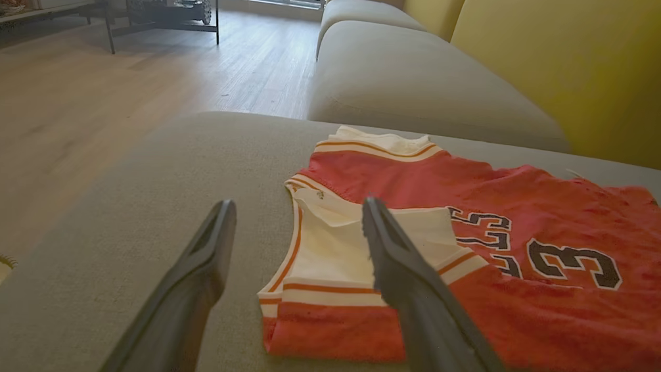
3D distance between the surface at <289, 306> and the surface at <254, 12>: 395.7 cm
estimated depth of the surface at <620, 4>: 71.1 cm
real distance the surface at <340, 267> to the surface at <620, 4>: 89.9 cm
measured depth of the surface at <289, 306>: 20.1 cm
